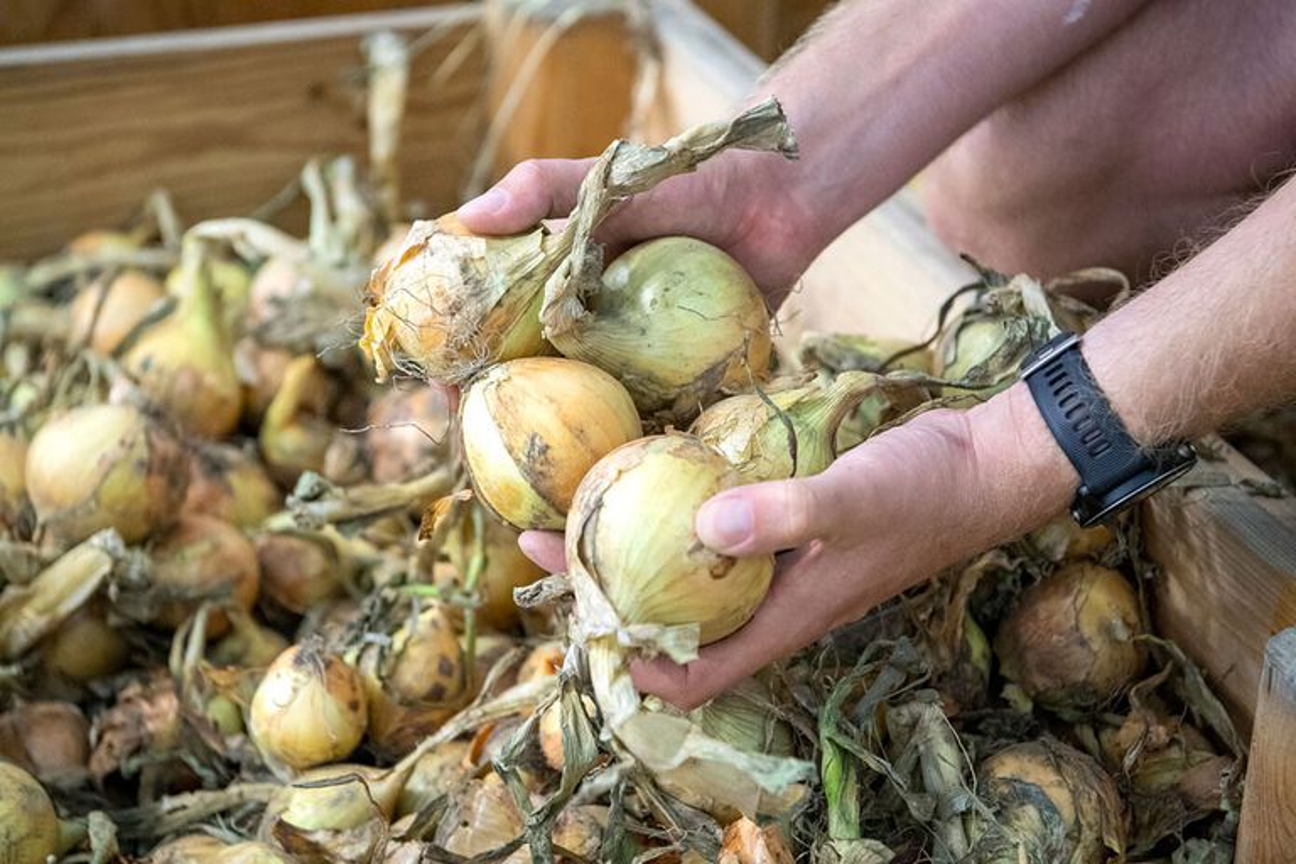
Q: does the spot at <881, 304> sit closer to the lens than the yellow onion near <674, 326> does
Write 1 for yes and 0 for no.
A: 0
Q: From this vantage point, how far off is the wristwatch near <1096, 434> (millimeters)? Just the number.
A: 744
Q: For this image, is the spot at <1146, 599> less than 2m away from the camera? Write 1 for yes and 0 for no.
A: 1
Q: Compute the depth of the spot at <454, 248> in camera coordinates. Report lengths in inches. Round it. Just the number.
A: 30
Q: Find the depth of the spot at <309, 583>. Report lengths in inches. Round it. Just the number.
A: 40
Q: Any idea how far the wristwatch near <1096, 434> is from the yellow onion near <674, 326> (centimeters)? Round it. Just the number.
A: 15
